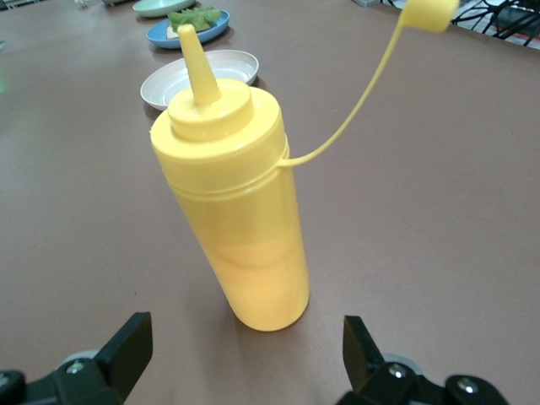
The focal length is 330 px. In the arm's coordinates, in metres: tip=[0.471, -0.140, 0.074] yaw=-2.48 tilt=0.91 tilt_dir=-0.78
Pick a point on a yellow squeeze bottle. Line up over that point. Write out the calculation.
Yellow squeeze bottle: at (237, 212)
Spot straight below the gripper: (275, 373)
Gap right in the picture ~ 0.004 m
Gap up in the picture ~ 0.028 m
Picture right, in the arm's axes = (cos(yaw), sin(yaw)) = (cos(-2.48), sin(-2.48)) = (-0.789, -0.614)
Picture up, in the arm's axes = (-sin(yaw), cos(yaw)) = (0.614, -0.789)
Move = gap right * picture right + gap up * picture up = 0.004 * (-0.789, -0.614) + 0.028 * (0.614, -0.789) = (0.014, -0.025) m
New position = tip + move = (0.471, -0.140) + (0.014, -0.025) = (0.485, -0.165) m
Length of the move = sqrt(0.014**2 + (-0.025)**2) = 0.029 m
Lined up to begin with (within 0.02 m)? 0.029 >= 0.02, so no
